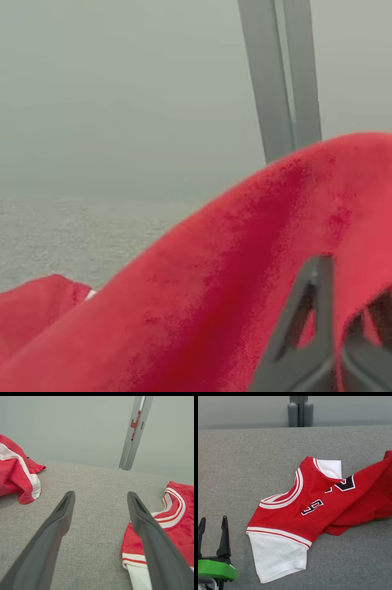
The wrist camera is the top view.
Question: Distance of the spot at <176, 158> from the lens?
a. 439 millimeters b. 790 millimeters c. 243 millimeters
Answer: b

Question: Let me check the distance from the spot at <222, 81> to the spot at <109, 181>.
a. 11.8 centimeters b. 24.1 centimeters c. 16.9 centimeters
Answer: b

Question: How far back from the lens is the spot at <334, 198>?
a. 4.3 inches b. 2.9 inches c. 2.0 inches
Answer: a

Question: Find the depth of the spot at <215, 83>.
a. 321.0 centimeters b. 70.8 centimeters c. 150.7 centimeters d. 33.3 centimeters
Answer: b

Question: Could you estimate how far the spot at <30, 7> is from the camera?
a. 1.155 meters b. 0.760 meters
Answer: b

